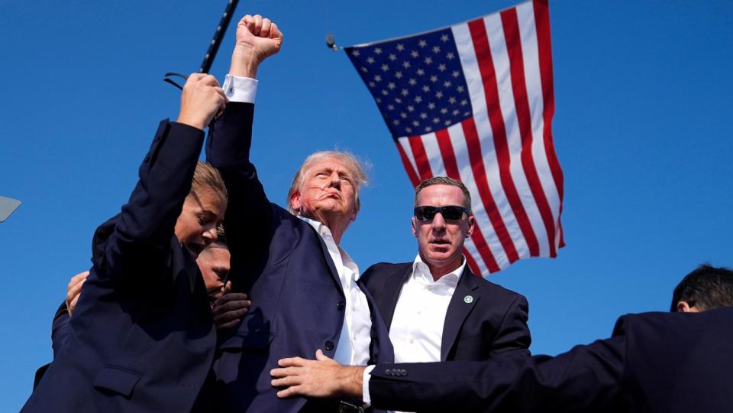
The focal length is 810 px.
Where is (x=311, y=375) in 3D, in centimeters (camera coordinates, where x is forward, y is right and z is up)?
(361, -24, -75)

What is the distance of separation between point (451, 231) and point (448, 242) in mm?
102

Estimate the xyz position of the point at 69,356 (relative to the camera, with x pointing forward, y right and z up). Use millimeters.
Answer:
(3072, -1128, -568)

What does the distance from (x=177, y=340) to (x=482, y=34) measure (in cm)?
819

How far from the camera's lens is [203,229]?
361 cm

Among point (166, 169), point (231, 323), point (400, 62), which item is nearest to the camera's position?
point (166, 169)

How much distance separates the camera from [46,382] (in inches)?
120

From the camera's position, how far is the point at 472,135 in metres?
10.9

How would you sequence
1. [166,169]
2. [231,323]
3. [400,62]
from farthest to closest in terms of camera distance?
[400,62], [231,323], [166,169]

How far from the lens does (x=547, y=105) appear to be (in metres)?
10.9

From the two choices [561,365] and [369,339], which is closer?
[561,365]

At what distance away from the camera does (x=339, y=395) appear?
3586 millimetres

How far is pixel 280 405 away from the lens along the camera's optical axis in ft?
12.0

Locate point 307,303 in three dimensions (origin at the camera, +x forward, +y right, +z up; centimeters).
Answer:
(397, -29, -48)

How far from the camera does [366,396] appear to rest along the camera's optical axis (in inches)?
139

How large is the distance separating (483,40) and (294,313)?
24.4 feet

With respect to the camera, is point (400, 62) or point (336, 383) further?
point (400, 62)

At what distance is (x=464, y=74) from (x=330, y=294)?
23.2 feet

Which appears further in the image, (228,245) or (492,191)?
(492,191)

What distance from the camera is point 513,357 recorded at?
3604 mm

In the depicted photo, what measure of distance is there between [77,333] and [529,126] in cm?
862

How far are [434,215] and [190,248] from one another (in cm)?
251

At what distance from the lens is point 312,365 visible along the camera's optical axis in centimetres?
364
